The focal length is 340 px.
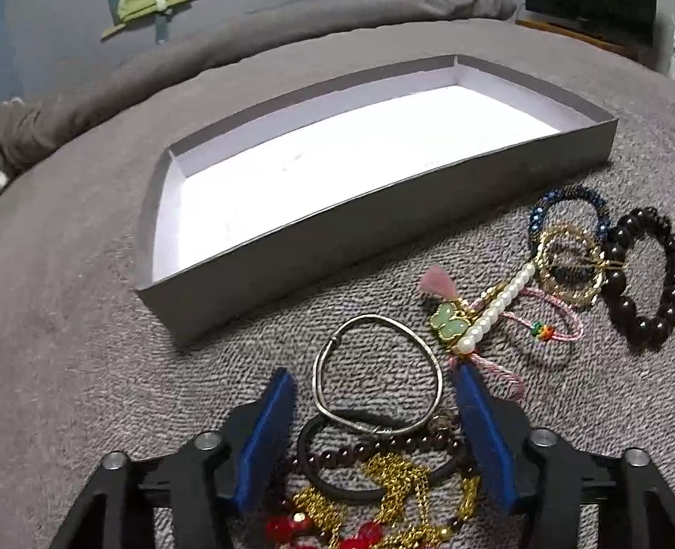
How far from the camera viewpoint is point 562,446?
0.06 m

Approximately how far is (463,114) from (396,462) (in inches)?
10.11

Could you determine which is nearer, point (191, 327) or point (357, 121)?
point (191, 327)

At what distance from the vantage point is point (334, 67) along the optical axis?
1.421 ft

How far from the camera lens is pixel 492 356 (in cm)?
11.6

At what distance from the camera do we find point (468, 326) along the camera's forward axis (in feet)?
0.39

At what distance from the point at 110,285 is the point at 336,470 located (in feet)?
0.61

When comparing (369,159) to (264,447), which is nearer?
(264,447)

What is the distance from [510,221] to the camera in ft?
0.50

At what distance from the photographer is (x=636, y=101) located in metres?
0.25

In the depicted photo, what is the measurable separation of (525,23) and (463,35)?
1.02m

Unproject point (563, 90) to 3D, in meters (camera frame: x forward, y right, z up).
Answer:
(0.187, 0.164, 0.143)

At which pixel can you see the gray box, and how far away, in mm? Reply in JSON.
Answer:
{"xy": [377, 222], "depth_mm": 137}

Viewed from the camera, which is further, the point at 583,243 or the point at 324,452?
the point at 583,243

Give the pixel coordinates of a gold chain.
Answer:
[399, 476]

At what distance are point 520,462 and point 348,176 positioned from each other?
186mm

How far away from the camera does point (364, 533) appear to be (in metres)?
0.09

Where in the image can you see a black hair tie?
(339,494)

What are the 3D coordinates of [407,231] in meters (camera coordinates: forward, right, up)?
(0.147, 0.031, 0.019)

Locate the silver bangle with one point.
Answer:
(372, 317)

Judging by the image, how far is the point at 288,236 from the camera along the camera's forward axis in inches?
4.92
